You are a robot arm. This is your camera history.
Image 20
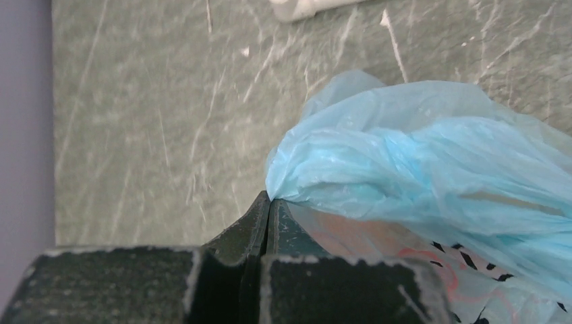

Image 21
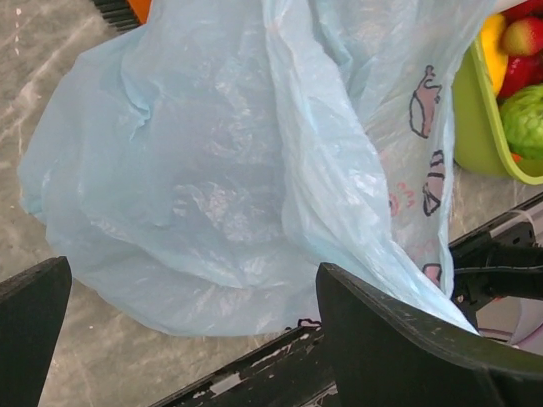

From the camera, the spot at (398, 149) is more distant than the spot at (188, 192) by 0.15 meters.
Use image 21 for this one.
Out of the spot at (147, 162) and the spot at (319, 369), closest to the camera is the spot at (147, 162).
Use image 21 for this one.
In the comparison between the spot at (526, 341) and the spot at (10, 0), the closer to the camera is the spot at (10, 0).
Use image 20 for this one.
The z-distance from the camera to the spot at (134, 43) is 0.43 meters.
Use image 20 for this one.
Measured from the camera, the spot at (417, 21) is 0.34 meters away.
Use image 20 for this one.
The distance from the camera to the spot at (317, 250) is 0.08 meters.
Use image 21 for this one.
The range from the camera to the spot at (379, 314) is 0.10 meters.
